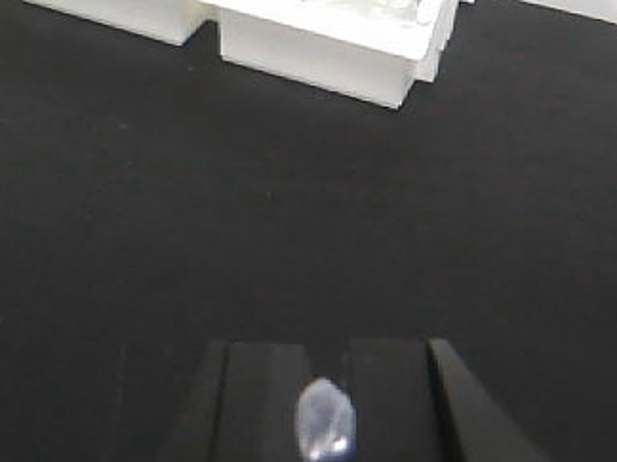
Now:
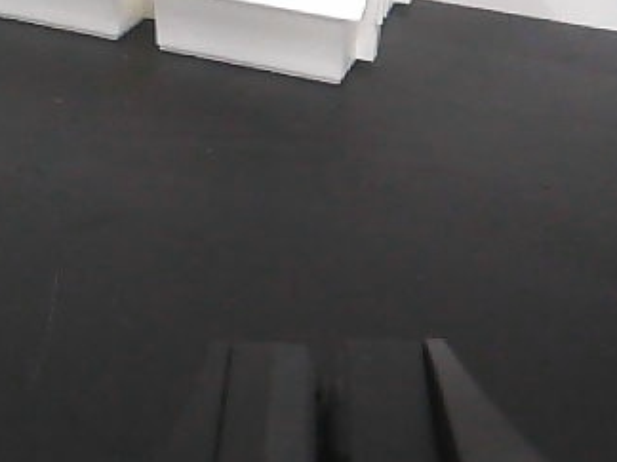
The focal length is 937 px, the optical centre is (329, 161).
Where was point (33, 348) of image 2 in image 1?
[105, 432]
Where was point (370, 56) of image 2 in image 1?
[431, 76]
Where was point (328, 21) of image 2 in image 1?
[392, 57]
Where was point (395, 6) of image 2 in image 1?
[459, 8]
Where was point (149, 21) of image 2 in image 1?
[213, 25]
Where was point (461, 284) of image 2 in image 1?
[504, 368]
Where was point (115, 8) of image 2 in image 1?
[181, 17]
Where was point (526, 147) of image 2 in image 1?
[579, 195]
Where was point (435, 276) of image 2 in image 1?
[479, 357]
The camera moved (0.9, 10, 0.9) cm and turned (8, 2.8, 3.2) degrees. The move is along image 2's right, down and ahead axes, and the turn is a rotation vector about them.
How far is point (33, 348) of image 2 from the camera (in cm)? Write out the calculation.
Match in image 1: (105, 432)
Lens distortion: small
Corrected for the turn = (105, 432) rotated by (-8, -2.8, -3.2) degrees = (63, 600)
Parallax in y = 600 − 348 = 252 px
Pixels from centre = 600 − 161 = 439 px
Depth = (focal length × move down − pixels from centre × move ahead) ÷ parallax = (937 × 10 − 439 × 0.9) ÷ 252 = (9370 − 395.1) ÷ 252 = 8974.9 ÷ 252 = 35.6 cm
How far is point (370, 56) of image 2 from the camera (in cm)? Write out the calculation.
Match in image 1: (431, 76)
Lens distortion: small
Corrected for the turn = (431, 76) rotated by (-8, -2.8, -3.2) degrees = (383, 203)
Parallax in y = 203 − 56 = 147 px
Pixels from centre = 203 − 161 = 42 px
Depth = (focal length × move down − pixels from centre × move ahead) ÷ parallax = (937 × 10 − 42 × 0.9) ÷ 147 = (9370 − 37.8) ÷ 147 = 9332.2 ÷ 147 = 63.5 cm
